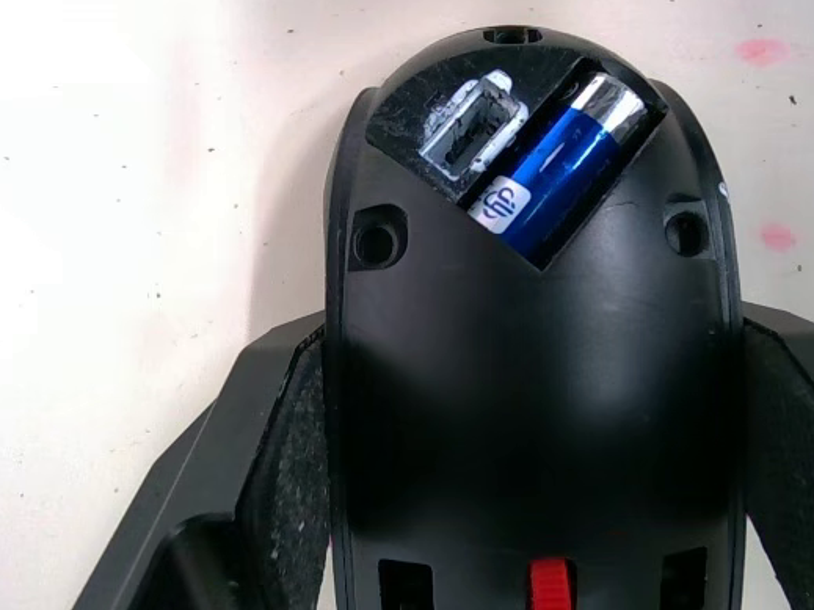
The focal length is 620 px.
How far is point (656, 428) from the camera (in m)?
0.08
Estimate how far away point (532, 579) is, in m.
0.08
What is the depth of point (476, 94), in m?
0.08
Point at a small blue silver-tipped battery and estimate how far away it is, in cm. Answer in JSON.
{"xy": [521, 207], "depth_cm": 8.0}
